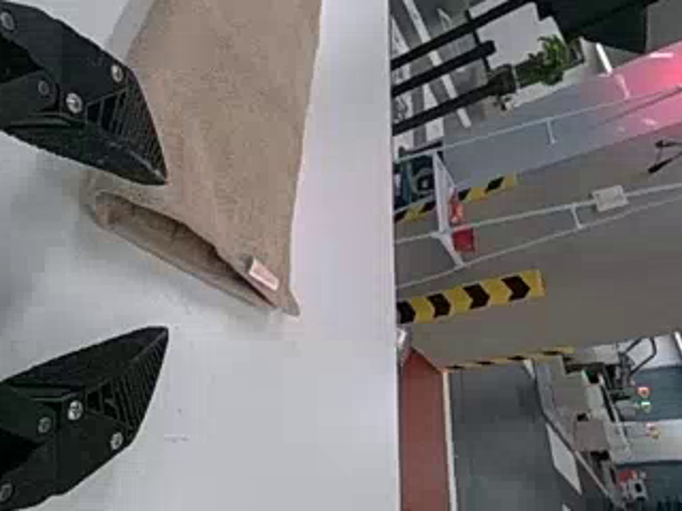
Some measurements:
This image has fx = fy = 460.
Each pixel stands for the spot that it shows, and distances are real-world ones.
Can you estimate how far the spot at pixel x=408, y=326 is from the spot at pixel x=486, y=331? 41.6 cm
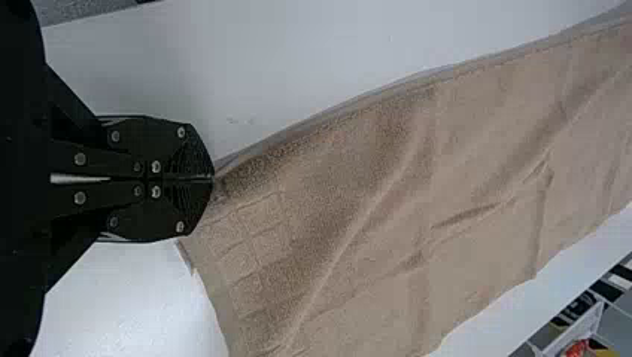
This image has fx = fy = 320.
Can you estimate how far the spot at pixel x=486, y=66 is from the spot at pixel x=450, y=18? 6.3 cm
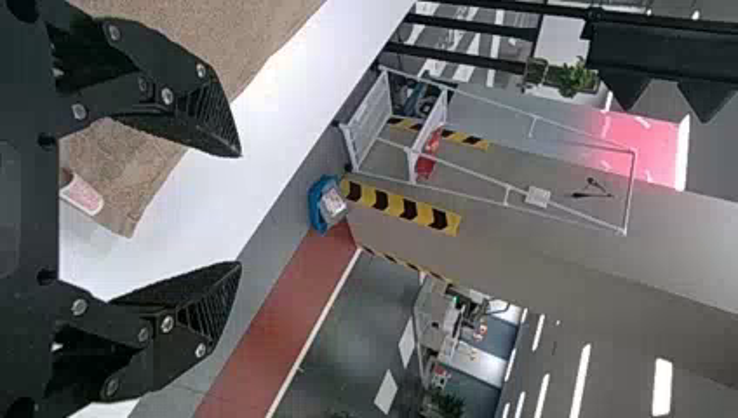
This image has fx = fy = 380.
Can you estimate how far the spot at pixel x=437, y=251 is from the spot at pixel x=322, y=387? 187.9 cm
